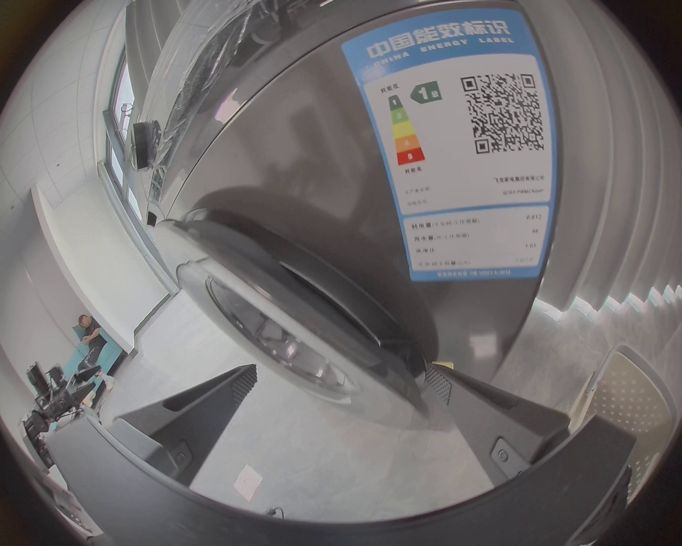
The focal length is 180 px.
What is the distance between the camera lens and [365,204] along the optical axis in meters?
0.080

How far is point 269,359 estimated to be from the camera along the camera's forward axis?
39.1 cm

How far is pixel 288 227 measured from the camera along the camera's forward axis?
0.108 m

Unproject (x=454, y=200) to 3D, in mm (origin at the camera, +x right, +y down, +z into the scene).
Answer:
(44, -28, 62)

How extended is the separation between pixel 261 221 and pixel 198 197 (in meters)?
0.075

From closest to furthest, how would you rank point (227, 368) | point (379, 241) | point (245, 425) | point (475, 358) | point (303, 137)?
point (303, 137)
point (379, 241)
point (475, 358)
point (245, 425)
point (227, 368)

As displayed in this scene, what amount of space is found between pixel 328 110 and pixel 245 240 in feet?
0.277

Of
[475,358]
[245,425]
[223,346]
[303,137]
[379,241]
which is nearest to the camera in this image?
[303,137]

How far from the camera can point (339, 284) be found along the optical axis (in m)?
0.110

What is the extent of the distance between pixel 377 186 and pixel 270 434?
0.865 m

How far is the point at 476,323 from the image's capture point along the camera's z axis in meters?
0.096

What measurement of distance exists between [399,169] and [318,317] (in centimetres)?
7.5

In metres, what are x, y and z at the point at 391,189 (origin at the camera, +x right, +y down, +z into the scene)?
(0.020, -0.034, 0.070)

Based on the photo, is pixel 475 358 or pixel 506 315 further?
pixel 475 358

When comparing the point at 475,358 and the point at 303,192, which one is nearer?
the point at 303,192

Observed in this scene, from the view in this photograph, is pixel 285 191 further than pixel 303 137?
Yes

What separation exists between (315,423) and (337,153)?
2.513ft

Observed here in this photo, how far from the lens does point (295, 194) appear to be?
0.298 feet

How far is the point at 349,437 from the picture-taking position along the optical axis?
18.72 inches

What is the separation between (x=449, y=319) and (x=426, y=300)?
22 millimetres

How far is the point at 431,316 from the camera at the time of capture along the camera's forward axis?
0.109m

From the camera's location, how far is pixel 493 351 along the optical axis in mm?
106

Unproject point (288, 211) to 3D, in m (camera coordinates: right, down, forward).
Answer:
(-0.030, -0.035, 0.100)
